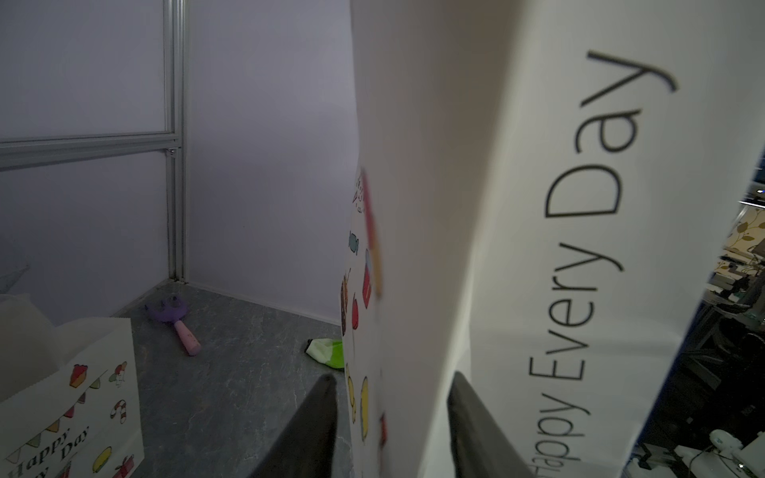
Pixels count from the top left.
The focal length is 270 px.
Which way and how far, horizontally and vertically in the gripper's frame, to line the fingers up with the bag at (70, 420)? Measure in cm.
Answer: 35.0 to the left, then 21.7 down
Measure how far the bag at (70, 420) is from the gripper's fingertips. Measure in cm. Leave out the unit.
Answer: 42.8
